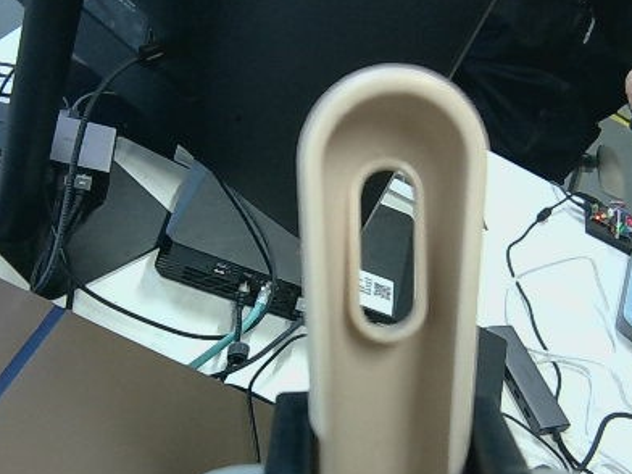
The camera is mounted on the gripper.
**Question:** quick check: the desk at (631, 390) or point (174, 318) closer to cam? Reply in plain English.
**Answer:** The desk at (631, 390) and point (174, 318) differ in depth, and the closer of them is point (174, 318).

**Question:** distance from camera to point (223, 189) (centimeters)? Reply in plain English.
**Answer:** The distance from the camera to point (223, 189) is 77.4 centimeters.

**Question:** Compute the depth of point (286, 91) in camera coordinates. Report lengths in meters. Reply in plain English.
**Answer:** From the lens, point (286, 91) is about 0.568 meters away.

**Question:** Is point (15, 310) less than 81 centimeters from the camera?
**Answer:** Yes

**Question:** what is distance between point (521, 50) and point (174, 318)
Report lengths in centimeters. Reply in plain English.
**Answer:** The distance of point (521, 50) from point (174, 318) is about 87.7 centimeters.

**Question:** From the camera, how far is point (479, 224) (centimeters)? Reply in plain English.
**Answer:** The depth of point (479, 224) is 13.4 centimeters.

